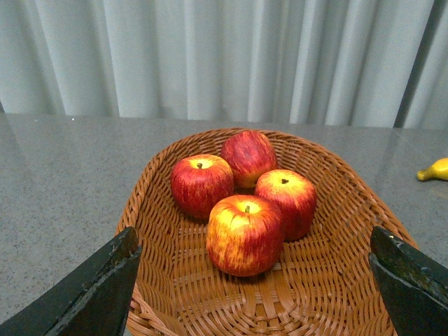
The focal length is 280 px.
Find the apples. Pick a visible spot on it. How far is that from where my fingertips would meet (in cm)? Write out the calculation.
Where the fingertips would meet: at (248, 230), depth ≈ 10.2 cm
Apples: at (245, 234), depth ≈ 22.6 cm
Ahead = object depth − fingertip depth = 22.6 − 10.2 = 12.4 cm
Right of the fingertips ≈ 0.8 cm
Down from the fingertips ≈ 2.9 cm
Straight-line distance = √(ahead² + right² + down²) = √(12.4² + 0.8² + 2.9²) = 12.8 cm
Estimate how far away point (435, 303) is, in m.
0.072
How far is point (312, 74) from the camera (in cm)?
60.6
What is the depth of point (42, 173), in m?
0.434
